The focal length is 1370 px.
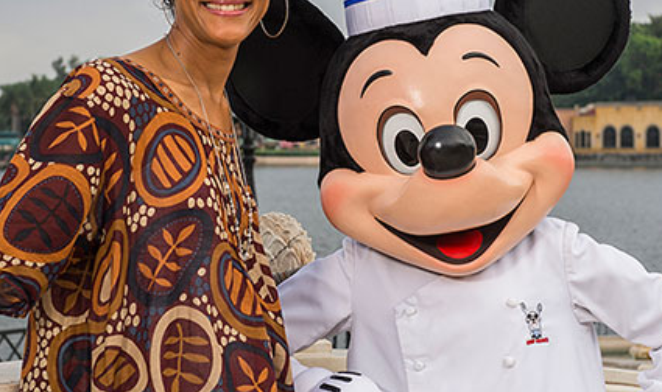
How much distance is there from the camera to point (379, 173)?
2967 mm

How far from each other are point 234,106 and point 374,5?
0.52 m

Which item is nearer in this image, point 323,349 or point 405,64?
point 405,64

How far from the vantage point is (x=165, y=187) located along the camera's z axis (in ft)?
7.64

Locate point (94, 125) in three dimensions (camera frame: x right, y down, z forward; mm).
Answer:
(-397, -119, 2290)

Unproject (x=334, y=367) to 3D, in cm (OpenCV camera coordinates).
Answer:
(1, 46, 369)

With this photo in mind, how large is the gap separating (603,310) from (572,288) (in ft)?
0.26

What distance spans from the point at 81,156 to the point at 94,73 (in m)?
0.15

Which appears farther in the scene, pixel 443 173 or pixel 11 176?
pixel 443 173

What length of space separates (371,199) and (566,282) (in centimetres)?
45

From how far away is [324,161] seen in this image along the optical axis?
309 centimetres

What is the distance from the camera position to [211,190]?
7.81ft

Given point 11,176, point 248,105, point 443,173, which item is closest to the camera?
point 11,176

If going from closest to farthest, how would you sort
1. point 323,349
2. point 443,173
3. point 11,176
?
point 11,176 → point 443,173 → point 323,349

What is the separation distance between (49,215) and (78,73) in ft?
0.86

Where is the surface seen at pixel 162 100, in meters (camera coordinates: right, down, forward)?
(-0.29, -0.17, 2.40)

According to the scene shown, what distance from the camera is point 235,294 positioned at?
2372 mm

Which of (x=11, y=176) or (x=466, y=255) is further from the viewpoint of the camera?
(x=466, y=255)

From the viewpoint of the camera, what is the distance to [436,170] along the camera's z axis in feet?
9.12

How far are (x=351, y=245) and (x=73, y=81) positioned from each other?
960mm

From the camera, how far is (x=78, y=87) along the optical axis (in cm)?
231

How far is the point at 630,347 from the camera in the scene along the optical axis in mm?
7755

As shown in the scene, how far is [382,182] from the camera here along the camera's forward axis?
293cm
